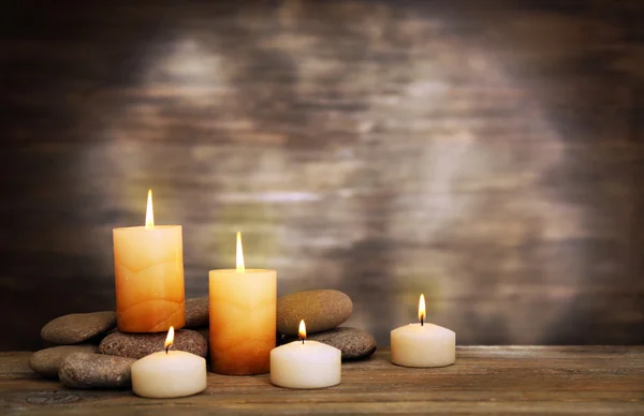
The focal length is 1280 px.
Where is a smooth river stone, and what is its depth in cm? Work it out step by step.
Pixel: (152, 343)
Edges: (99, 345), (207, 342)
Apparent span = sqrt((207 - 99)^2 + (345 - 342)^2) = 108 px
True span ≈ 8.1 cm
Depth = focal length * true span / apparent span = 1280 * 8.1 / 108 = 96.0 cm
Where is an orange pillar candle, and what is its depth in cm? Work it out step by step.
Pixel: (243, 318)
Edges: (239, 234), (240, 374)
Apparent span = sqrt((240 - 239)^2 + (374 - 234)^2) = 140 px
True span ≈ 10.5 cm
Depth = focal length * true span / apparent span = 1280 * 10.5 / 140 = 96.0 cm
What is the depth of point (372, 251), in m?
1.112
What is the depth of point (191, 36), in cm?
109.9
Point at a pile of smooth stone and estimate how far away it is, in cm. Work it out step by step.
Pixel: (119, 351)
Edges: (29, 360), (370, 335)
Apparent span = sqrt((370 - 29)^2 + (360 - 335)^2) = 342 px
True span ≈ 26.5 cm
Depth = focal length * true span / apparent span = 1280 * 26.5 / 342 = 99.2 cm
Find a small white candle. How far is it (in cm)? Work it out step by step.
Pixel: (423, 343)
Edges: (391, 341), (455, 346)
Apparent span = sqrt((455 - 391)^2 + (346 - 341)^2) = 64 px
True span ≈ 5.0 cm
Depth = focal length * true span / apparent span = 1280 * 5.0 / 64 = 100.0 cm
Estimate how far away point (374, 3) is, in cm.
110.7
